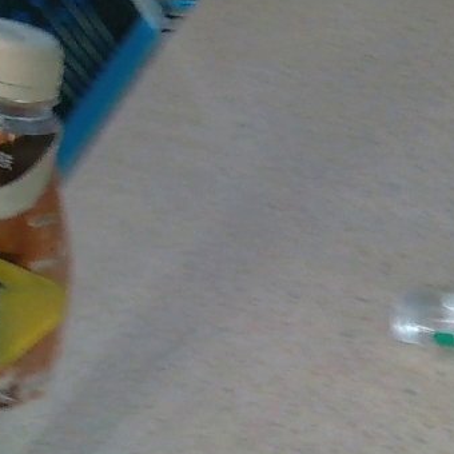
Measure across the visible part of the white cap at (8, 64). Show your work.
Actual size ≈ 2.8 cm
Endpoints: (2, 97), (17, 21)
Apparent size = sqrt((17 - 2)^2 + (97 - 21)^2) = 77 px
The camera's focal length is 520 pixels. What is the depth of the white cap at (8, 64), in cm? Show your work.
Depth = focal length * actual size / apparent size = 520 * 2.8 / 77 = 18.9 cm
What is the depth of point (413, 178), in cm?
48.9
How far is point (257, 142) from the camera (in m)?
0.593
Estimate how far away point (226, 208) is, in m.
0.567
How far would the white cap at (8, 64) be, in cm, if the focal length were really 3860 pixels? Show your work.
Depth = focal length * actual size / apparent size = 3860 * 2.8 / 77 = 140.4 cm
